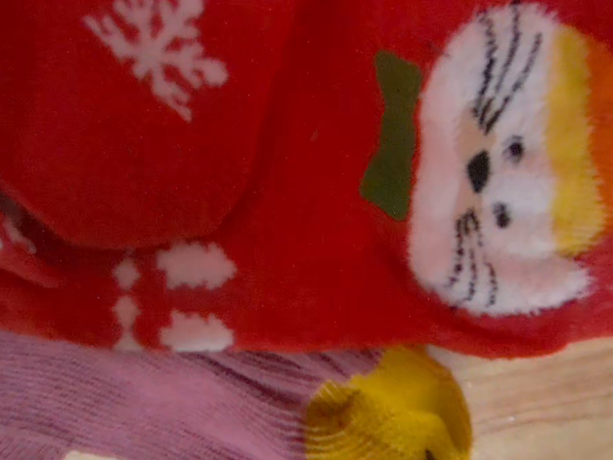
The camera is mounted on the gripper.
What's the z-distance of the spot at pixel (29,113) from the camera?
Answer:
0.070 m, roughly.
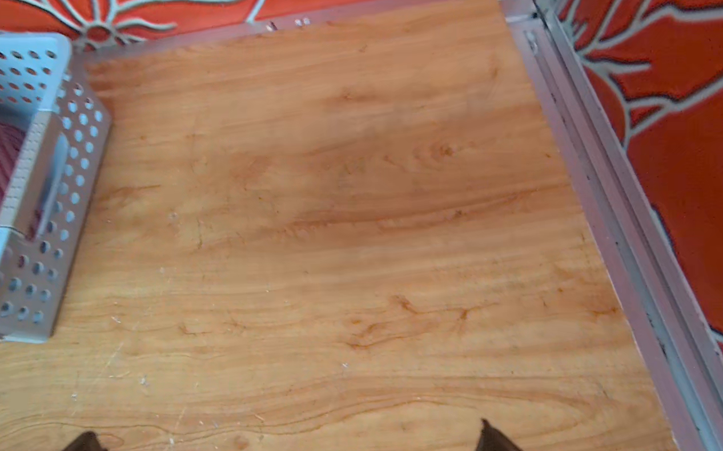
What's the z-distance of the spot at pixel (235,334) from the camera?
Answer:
0.264 m, roughly.
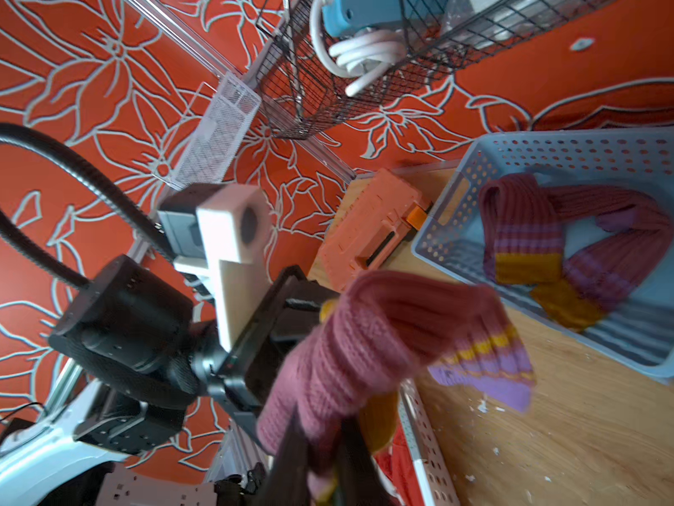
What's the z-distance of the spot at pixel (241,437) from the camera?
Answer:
0.764 m, roughly.
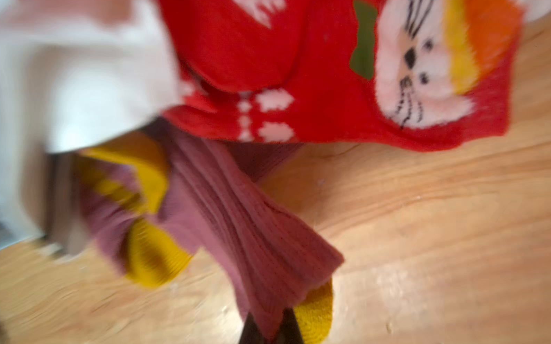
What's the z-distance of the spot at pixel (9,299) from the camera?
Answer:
0.206 m, roughly.
